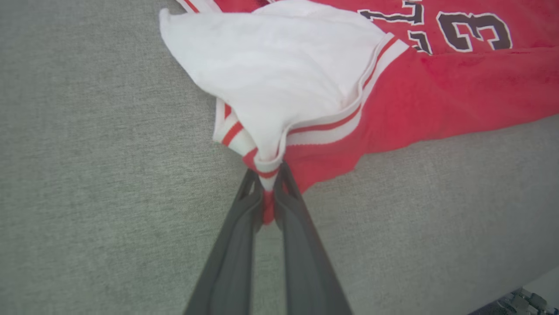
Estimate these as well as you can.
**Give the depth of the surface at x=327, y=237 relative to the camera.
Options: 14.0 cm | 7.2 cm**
14.0 cm

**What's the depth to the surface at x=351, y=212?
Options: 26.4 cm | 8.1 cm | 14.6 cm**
14.6 cm

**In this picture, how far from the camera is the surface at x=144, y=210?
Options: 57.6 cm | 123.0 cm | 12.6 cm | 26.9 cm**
12.6 cm

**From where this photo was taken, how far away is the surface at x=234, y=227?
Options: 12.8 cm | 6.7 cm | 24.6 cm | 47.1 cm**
6.7 cm

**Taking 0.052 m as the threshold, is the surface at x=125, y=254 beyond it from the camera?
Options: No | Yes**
Yes

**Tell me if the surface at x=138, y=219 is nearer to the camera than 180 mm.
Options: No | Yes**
Yes

